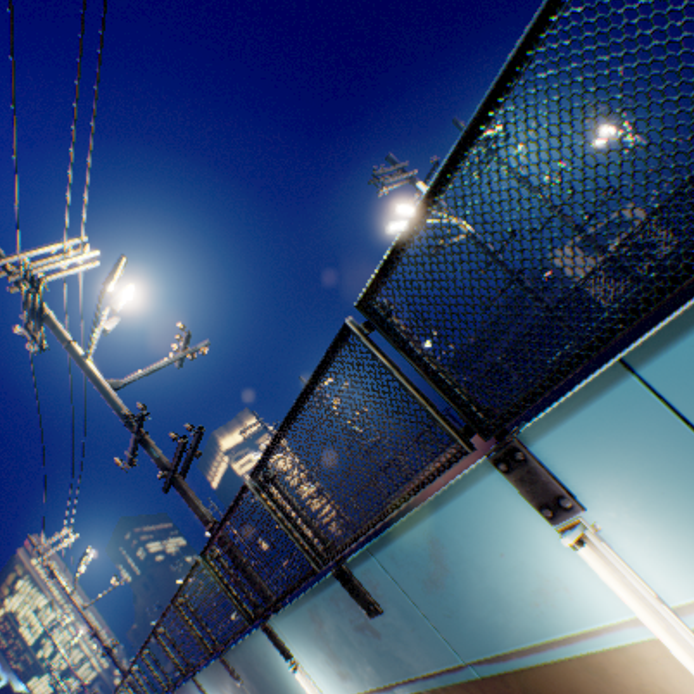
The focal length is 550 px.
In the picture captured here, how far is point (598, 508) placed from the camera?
322cm

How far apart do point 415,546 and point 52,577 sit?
72.2ft

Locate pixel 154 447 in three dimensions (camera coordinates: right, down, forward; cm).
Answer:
(-322, 171, 872)

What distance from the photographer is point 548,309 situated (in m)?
18.0

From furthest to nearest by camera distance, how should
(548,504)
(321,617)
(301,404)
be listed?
(321,617)
(301,404)
(548,504)

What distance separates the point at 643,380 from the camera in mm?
2843

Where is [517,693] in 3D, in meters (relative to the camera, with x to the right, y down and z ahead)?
(1.35, 2.79, 4.25)

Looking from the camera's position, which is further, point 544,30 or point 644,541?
point 644,541

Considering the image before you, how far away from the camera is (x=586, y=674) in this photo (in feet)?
12.3

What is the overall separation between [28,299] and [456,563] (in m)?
8.52

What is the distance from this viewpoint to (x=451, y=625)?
441cm

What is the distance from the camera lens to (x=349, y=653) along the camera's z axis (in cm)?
568

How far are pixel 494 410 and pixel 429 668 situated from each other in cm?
288

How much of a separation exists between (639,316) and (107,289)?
29.6 feet

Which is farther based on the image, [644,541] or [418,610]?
[418,610]

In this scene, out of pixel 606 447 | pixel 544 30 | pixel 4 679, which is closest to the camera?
pixel 544 30

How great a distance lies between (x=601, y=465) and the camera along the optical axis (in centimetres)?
312

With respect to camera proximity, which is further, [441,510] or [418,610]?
[418,610]

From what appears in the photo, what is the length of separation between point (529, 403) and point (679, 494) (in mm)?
836

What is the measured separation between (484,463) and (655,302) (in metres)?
1.45

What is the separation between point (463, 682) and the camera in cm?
464

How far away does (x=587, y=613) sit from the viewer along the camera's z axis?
11.5ft

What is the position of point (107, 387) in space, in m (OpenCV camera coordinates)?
(-4.13, 0.73, 9.06)
